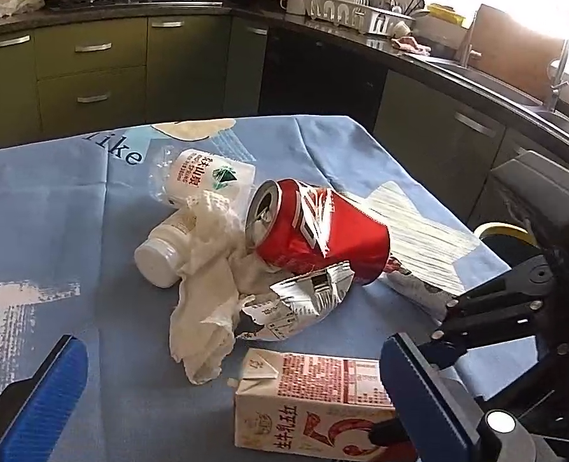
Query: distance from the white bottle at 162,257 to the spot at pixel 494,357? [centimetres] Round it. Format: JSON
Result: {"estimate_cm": 29}
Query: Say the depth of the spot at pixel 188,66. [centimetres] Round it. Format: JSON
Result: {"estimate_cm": 157}
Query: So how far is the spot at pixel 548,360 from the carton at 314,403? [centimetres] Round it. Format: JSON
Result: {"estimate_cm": 12}
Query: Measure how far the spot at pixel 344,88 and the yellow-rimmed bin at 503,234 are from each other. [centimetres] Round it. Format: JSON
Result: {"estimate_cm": 79}
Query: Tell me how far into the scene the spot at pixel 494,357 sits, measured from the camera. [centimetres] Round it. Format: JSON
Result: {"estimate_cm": 30}
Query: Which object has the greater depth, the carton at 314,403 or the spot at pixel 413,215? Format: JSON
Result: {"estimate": "spot at pixel 413,215"}
